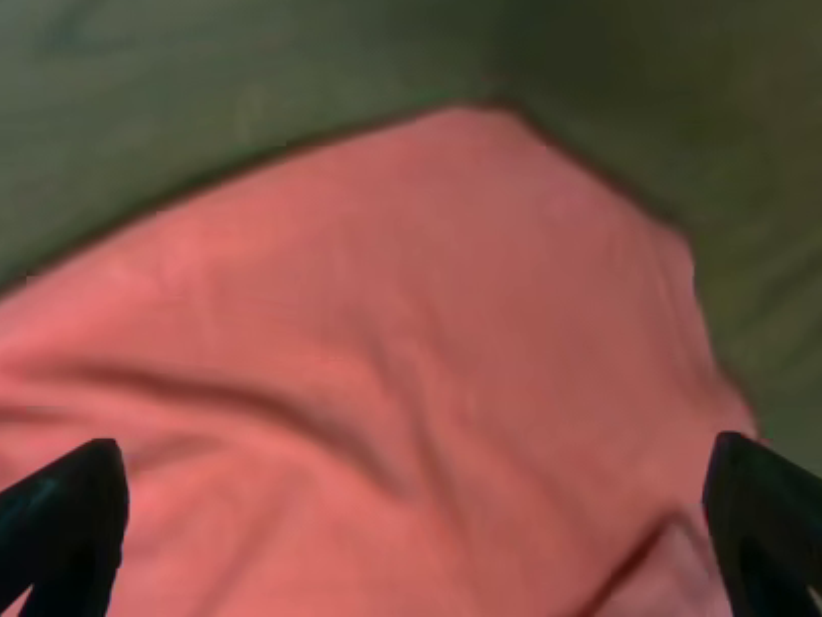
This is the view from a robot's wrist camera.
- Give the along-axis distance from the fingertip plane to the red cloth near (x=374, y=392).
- Approximately 165 mm.
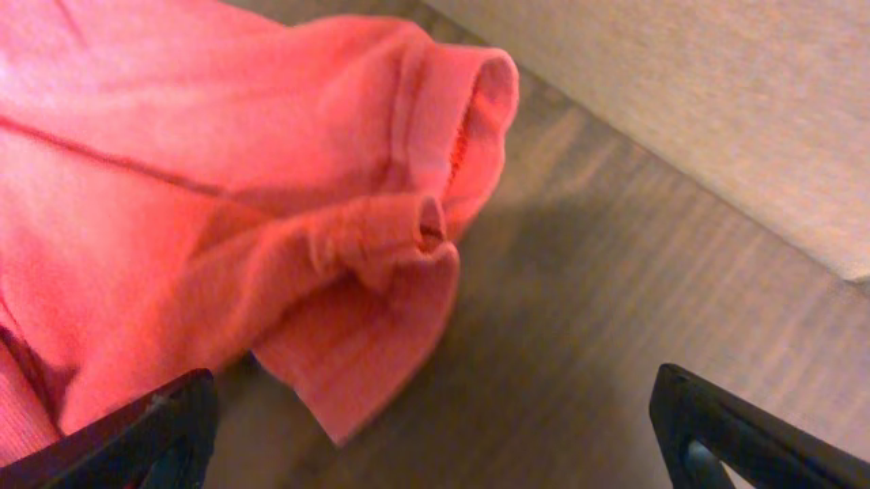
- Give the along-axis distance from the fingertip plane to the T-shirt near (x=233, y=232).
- Approximately 44 mm.
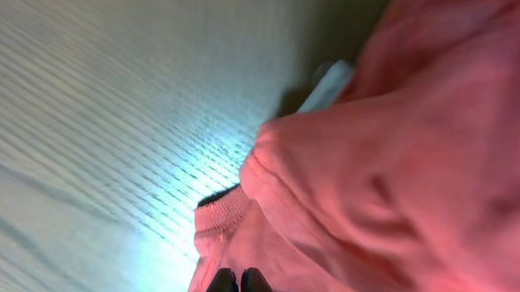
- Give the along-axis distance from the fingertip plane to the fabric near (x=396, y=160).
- Approximately 75 mm.
